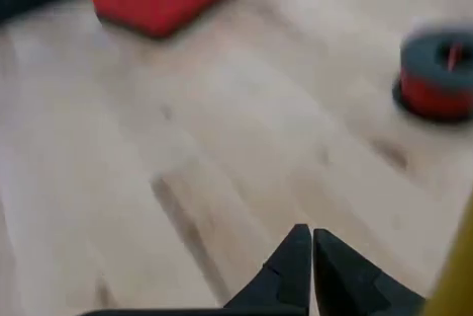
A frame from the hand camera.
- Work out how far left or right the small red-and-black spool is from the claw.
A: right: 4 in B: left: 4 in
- A
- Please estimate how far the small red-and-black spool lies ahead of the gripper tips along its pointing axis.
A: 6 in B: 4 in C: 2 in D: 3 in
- B
